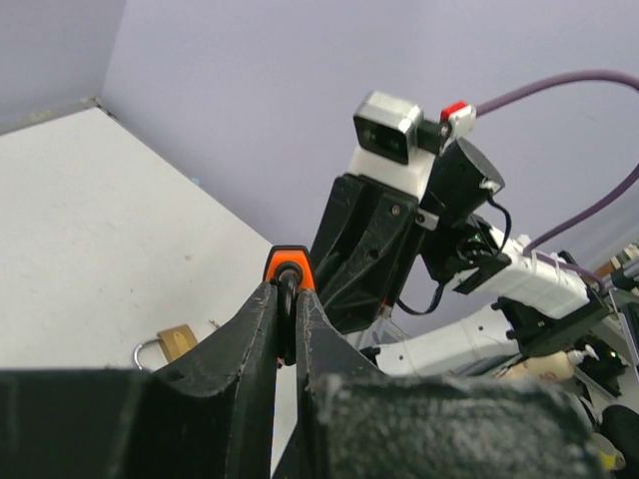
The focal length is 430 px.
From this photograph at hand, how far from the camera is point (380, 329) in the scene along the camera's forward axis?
94.2cm

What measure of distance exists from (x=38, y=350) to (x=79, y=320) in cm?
6.7

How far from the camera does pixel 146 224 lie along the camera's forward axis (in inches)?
30.66

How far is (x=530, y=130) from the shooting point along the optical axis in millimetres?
749

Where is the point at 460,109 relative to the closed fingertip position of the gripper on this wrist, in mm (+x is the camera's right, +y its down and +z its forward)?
(109, -109, 155)

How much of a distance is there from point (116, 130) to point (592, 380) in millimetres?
1528

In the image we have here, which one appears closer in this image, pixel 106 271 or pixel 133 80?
pixel 106 271

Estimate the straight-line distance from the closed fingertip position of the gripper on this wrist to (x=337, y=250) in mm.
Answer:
156

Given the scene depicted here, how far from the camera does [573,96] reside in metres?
0.71

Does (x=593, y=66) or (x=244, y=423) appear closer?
(x=244, y=423)

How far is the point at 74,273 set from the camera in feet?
2.10

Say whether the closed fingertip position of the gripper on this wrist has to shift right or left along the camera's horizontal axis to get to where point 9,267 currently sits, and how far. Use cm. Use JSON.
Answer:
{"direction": "left", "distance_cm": 42.7}

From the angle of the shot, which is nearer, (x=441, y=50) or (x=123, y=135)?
(x=441, y=50)

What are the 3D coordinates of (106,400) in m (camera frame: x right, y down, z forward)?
(-0.016, 0.012, 0.031)

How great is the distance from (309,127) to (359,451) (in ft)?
2.79

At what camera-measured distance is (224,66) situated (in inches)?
33.17

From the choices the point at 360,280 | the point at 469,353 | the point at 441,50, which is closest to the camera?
the point at 360,280

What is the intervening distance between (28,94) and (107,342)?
0.51m

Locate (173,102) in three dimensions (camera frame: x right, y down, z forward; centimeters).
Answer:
(-31.3, -29.3, 91.2)

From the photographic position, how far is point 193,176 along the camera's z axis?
983 mm

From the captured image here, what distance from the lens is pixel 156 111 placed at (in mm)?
937

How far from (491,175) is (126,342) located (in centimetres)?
53.4

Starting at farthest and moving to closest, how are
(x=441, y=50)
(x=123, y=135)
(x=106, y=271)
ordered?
(x=123, y=135), (x=441, y=50), (x=106, y=271)

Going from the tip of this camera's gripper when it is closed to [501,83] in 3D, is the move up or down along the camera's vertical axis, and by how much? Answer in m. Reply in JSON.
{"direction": "up", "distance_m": 0.274}

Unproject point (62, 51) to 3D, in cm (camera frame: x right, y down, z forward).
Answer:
(-47.6, -34.9, 77.9)

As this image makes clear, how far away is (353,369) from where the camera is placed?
0.08m

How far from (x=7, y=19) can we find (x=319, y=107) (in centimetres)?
51.9
